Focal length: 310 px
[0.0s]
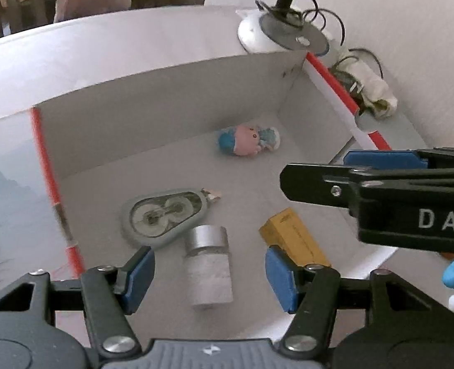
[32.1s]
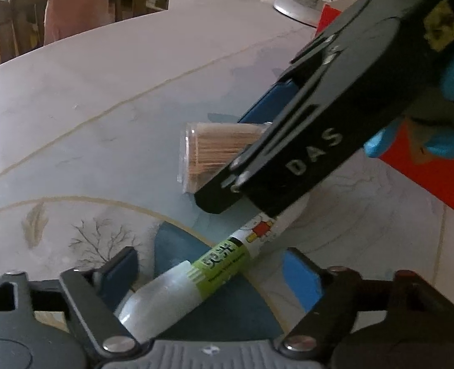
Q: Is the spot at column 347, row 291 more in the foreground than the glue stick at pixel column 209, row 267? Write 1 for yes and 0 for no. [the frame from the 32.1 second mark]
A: 1
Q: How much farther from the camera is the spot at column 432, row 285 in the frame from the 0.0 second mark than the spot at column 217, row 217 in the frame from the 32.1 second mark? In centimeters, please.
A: 13.4 cm
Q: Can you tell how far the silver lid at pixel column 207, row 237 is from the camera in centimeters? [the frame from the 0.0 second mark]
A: 24.2 cm
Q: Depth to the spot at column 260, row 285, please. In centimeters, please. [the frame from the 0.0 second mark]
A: 26.9 cm
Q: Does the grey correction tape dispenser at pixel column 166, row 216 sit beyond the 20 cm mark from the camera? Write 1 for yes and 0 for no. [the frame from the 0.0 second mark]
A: 1
